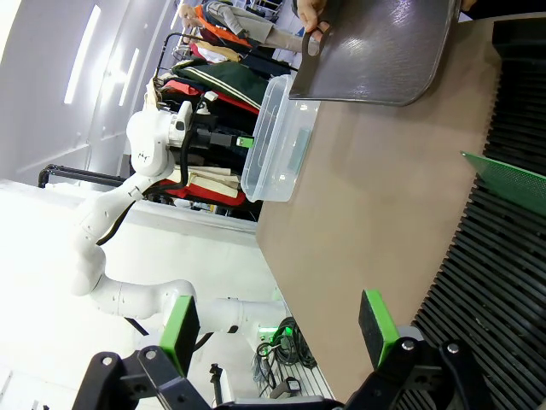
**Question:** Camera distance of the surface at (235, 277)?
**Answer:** roughly 2101 mm

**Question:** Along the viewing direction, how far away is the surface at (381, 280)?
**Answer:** roughly 399 mm

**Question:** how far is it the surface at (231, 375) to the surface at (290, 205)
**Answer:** roughly 786 mm

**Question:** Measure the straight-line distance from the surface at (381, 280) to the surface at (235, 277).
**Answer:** roughly 1786 mm

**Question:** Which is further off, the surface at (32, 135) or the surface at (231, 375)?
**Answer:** the surface at (32, 135)

